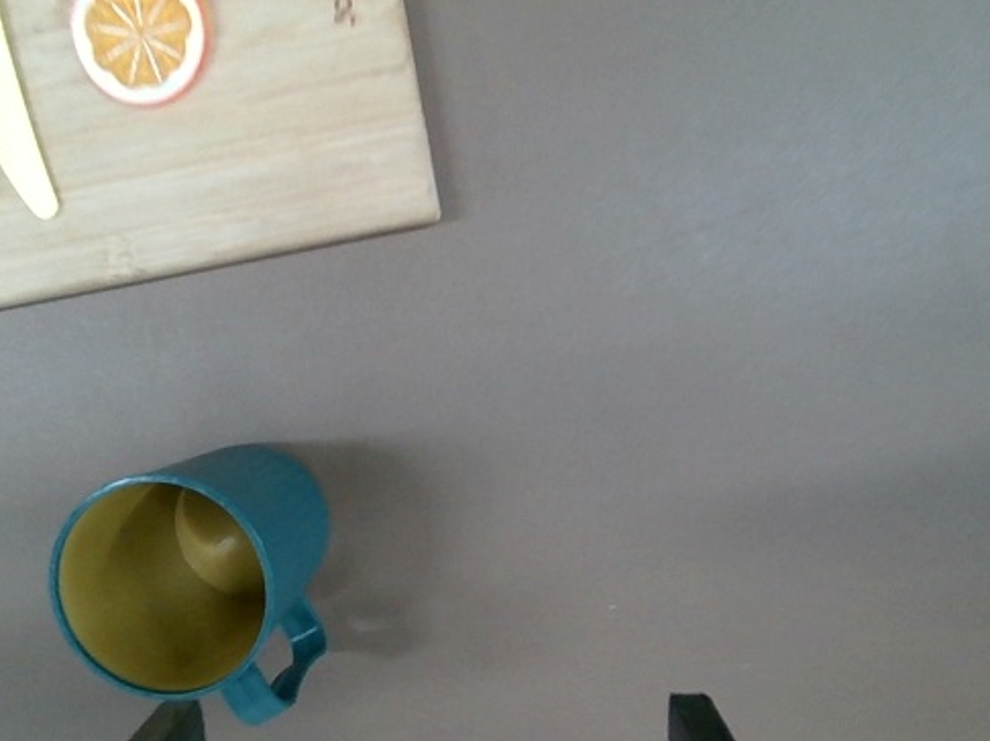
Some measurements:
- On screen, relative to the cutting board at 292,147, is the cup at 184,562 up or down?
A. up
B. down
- B
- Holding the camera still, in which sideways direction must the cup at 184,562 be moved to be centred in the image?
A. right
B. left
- A
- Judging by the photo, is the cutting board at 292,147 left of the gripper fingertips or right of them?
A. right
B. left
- B
